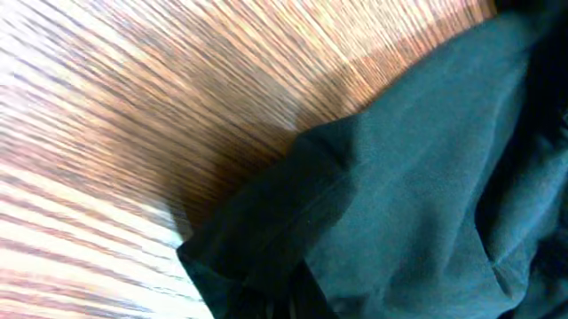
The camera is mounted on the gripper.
Find the distance between the point at (x=401, y=290) and the point at (x=130, y=88). Use millimeters. A rough figure will do. Just the number. 153
How far apart, point to point, are the point at (x=117, y=252) and the point at (x=179, y=237)? Use millimeters. A rough figure will do. Just the number. 18
i need the depth for the point at (x=117, y=252)
Use millimeters. A rough figure will do. Just the number. 86
How far into the scene is the point at (x=327, y=120), counting from the camera? Use millimeters. A rough figure will do. Just the number. 98
Quick sanity check: the point at (x=90, y=167) more than 100 mm out from the camera? Yes or no? no
How far into the scene is the point at (x=401, y=290), counting from the camera? Use millimeters. A rough figure will do. Just the number. 149
